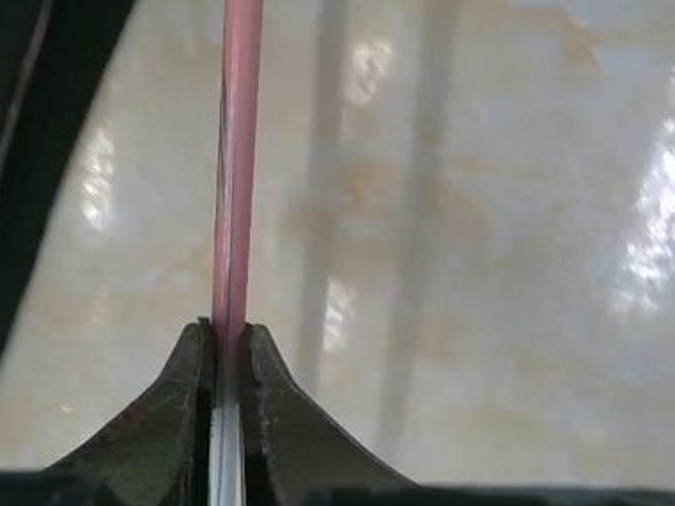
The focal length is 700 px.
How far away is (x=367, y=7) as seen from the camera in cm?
17.4

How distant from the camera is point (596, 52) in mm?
170

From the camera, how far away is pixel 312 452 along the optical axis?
8.2 centimetres

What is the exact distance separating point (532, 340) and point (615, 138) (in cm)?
5.6

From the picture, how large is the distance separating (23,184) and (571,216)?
0.501 feet

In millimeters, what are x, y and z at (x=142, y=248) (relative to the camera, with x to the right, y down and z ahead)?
(-59, -1, 203)

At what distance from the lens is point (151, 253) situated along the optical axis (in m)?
0.20

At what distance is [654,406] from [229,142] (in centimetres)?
13.7

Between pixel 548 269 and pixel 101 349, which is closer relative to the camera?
pixel 548 269

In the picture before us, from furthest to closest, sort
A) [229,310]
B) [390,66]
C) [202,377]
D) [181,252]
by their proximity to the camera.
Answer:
1. [181,252]
2. [390,66]
3. [229,310]
4. [202,377]

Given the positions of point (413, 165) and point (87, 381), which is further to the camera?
point (87, 381)

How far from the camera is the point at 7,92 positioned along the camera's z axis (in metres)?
0.19

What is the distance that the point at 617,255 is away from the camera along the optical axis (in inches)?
7.21

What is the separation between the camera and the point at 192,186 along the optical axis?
0.640 ft

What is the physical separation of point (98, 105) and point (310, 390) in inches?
4.10

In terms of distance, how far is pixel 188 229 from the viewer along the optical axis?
19.9 centimetres

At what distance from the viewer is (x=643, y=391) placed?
19.2 centimetres

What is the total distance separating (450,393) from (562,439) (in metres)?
0.03

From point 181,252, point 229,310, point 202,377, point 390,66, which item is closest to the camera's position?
point 202,377

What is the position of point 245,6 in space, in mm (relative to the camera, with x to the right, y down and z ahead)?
(-16, -44, 121)

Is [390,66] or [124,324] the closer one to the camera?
[390,66]

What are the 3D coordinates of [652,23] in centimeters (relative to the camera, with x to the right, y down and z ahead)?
(7.1, -5.2, 16.7)
